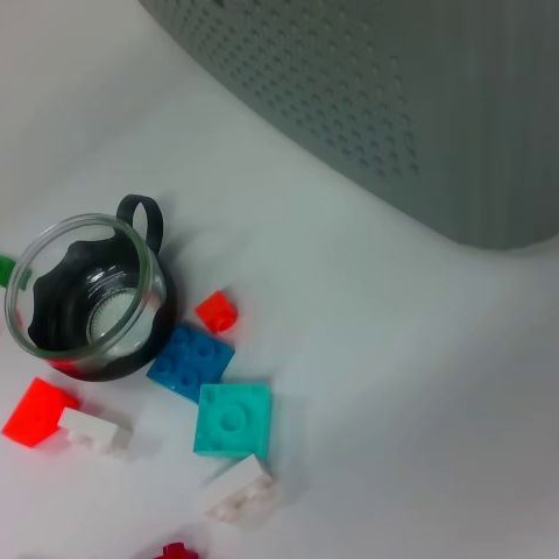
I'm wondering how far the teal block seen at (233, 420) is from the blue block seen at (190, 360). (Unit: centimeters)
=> about 3.8 cm
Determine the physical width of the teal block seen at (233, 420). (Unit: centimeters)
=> about 3.4 cm
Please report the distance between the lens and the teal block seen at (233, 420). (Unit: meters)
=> about 0.314 m
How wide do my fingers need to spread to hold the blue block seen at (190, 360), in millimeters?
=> about 32 mm
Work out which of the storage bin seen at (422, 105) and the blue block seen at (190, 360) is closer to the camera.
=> the storage bin
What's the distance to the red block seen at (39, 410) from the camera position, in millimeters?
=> about 346 mm
